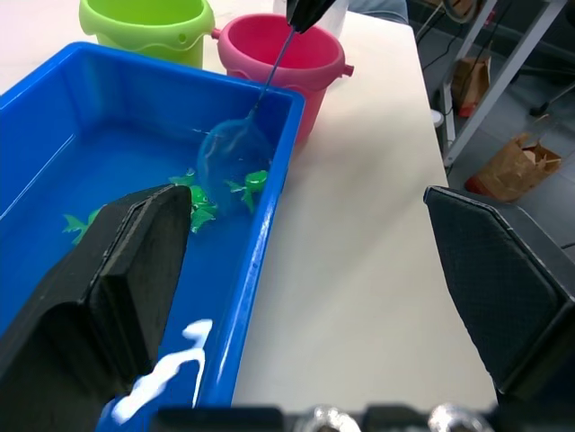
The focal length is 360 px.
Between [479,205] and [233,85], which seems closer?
[479,205]

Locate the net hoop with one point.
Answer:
(232, 154)

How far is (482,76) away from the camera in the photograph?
5.419 feet

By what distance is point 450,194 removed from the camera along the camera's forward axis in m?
0.08

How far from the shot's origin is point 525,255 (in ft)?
0.20

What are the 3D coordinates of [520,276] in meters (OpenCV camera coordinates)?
(0.040, 0.010, 0.060)

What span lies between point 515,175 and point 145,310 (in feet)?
4.46

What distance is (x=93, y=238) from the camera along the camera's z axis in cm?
6.1

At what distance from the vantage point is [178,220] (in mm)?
86

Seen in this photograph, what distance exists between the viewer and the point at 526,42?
40.10 inches

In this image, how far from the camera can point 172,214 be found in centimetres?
7.9

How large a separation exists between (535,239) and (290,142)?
0.500 feet

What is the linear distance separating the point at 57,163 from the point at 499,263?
0.28 m

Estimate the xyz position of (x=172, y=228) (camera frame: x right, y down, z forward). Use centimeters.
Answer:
(-2.6, 0.3, 8.1)

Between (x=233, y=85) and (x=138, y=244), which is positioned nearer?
(x=138, y=244)

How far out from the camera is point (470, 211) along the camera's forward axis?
75 mm

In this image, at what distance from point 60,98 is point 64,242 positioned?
0.11m
